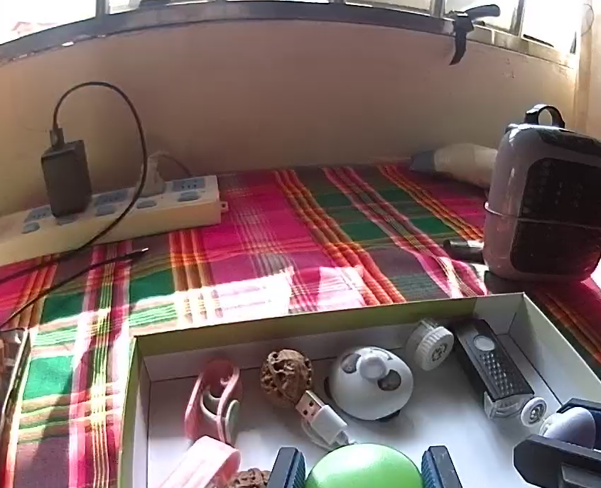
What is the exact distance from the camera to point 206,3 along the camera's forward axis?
44.1 cm

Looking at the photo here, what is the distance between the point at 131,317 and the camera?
28.7cm

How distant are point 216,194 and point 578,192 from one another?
31.4cm

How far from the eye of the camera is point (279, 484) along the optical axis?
0.092 meters

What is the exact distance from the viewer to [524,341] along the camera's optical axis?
9.91 inches

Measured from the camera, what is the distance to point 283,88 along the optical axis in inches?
19.99

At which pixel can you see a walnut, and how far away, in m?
[287,377], 0.205 m

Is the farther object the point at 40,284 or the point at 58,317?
the point at 40,284

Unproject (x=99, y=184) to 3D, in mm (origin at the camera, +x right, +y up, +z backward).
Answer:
(-238, 81, -481)

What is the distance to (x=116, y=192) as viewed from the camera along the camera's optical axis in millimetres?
430

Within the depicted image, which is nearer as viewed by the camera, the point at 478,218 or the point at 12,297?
the point at 12,297

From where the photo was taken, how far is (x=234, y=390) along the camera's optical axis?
0.682 feet

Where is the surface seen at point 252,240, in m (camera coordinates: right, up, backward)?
(-0.042, 0.004, -0.384)

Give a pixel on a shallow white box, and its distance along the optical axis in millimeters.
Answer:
(533, 327), 244 millimeters

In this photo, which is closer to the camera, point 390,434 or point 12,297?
point 390,434

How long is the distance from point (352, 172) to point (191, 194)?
0.225 metres

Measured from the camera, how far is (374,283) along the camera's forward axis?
1.066ft

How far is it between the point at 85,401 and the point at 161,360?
55 mm

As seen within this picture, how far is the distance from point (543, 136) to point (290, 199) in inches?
10.40
